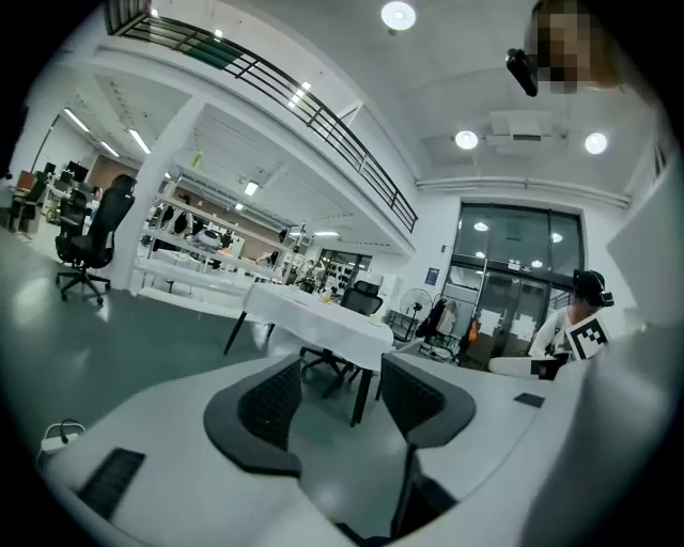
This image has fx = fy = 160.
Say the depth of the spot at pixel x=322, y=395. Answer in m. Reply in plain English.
The spot at pixel x=322, y=395 is at a depth of 1.197m.

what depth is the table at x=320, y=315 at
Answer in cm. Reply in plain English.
The camera sees the table at x=320, y=315 at a depth of 105.0cm.

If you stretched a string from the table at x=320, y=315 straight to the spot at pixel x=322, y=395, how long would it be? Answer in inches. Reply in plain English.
The spot at pixel x=322, y=395 lies at a distance from the table at x=320, y=315 of about 31.3in.

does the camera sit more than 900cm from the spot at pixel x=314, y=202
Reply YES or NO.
NO.

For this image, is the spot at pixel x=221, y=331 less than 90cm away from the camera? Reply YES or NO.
NO.

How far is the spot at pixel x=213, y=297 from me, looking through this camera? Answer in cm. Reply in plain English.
The distance between the lens and the spot at pixel x=213, y=297 is 237.1cm.

